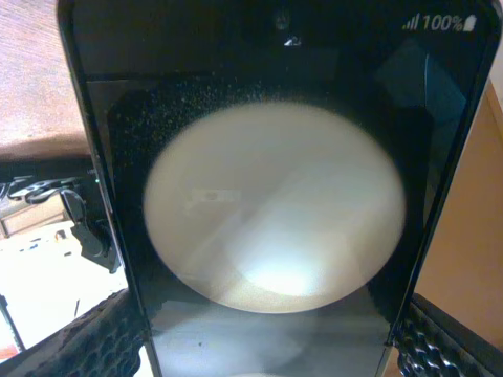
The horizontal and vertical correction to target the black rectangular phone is 0.2 cm right and 5.8 cm up.
